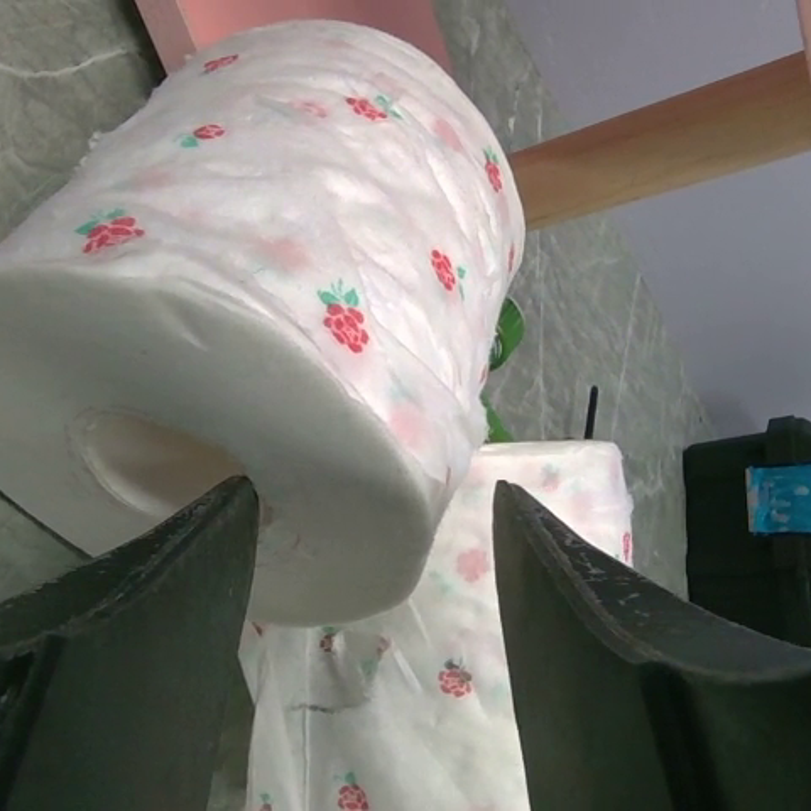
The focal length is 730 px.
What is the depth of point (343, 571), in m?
0.154
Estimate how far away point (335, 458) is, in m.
0.129
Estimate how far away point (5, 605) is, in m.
0.083
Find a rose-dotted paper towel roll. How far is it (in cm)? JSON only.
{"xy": [223, 320], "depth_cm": 11.3}
